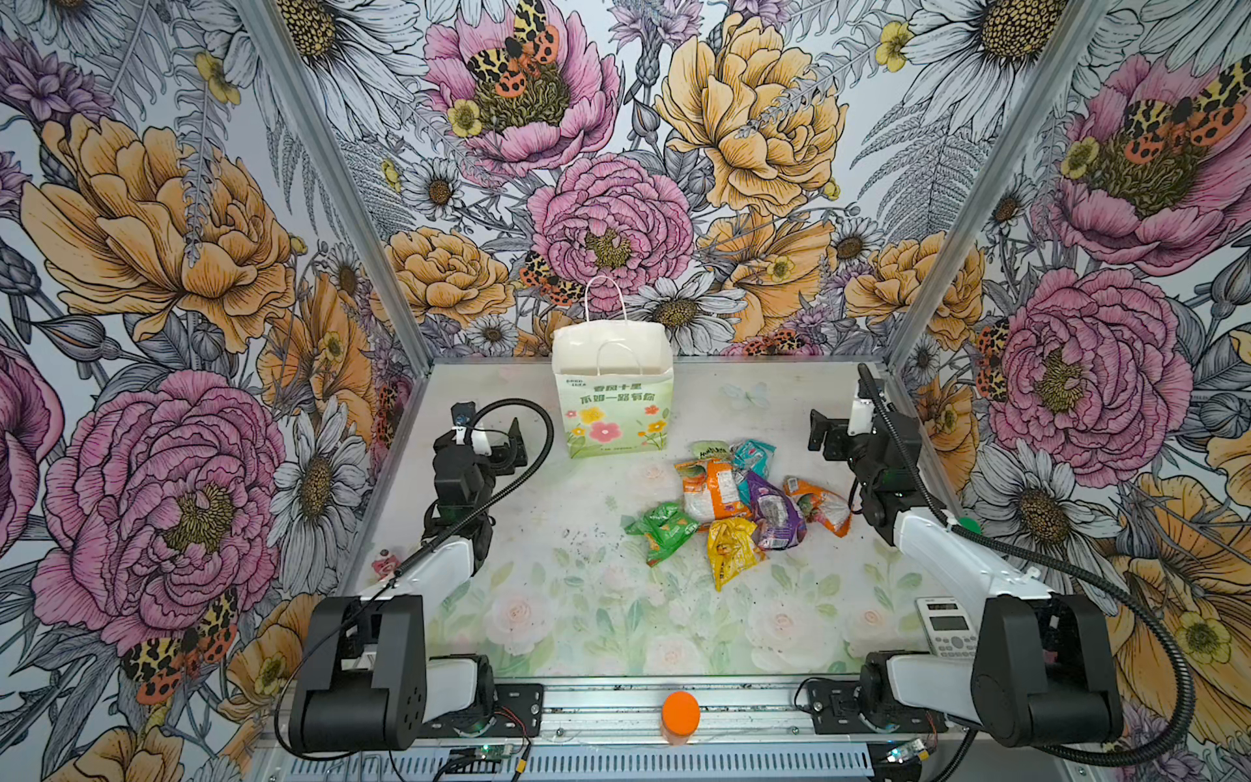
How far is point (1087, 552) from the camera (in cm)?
74.8
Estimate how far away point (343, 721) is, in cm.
41.5
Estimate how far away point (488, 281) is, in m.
1.099
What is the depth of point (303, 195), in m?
0.836
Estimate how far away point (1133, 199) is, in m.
0.673
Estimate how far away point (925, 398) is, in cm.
116.3
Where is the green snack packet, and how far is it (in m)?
(666, 529), 0.868 m
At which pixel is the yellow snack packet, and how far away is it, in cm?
(733, 550), 85.3 cm
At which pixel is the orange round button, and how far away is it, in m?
(681, 711), 0.678 m
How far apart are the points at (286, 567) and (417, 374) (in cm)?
57.7
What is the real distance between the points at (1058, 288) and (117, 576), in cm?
132.1
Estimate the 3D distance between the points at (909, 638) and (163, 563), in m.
1.089
